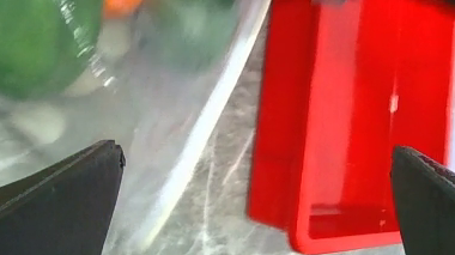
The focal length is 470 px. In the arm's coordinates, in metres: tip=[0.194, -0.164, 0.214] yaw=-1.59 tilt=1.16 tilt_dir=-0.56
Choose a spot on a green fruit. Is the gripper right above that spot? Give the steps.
Green fruit: pixel (10, 17)
Spot straight below the gripper: (8, 130)
Error right in the image ≈ -0.027 m
Error up in the image ≈ 0.056 m
Image right, in the arm's axes = (cos(yaw), sin(yaw)) = (cos(-1.59), sin(-1.59)) = (-0.019, -1.000)
Image up, in the arm's axes = (-sin(yaw), cos(yaw)) = (1.000, -0.019)
Move = error right × image right + error up × image up = -0.027 × (-0.019, -1.000) + 0.056 × (1.000, -0.019) = (0.057, 0.026) m
Goal = tip + move = (0.194, -0.164) + (0.057, 0.026) = (0.251, -0.138) m
Length of the move = √(0.057² + 0.026²) = 0.063 m
Lined up (within 0.02 m)? 0.063 ≥ 0.02, so no
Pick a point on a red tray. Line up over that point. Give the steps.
Red tray: pixel (359, 71)
Spot straight below the gripper: (8, 130)
Error right in the image ≈ 0.388 m
Error up in the image ≈ 0.062 m
Image right, in the arm's axes = (cos(yaw), sin(yaw)) = (cos(-1.59), sin(-1.59)) = (-0.019, -1.000)
Image up, in the arm's axes = (-sin(yaw), cos(yaw)) = (1.000, -0.019)
Move = error right × image right + error up × image up = 0.388 × (-0.019, -1.000) + 0.062 × (1.000, -0.019) = (0.055, -0.389) m
Goal = tip + move = (0.194, -0.164) + (0.055, -0.389) = (0.249, -0.553) m
Length of the move = √(0.055² + (-0.389)²) = 0.393 m
Lined up to begin with (within 0.02 m)? 0.393 ≥ 0.02, so no
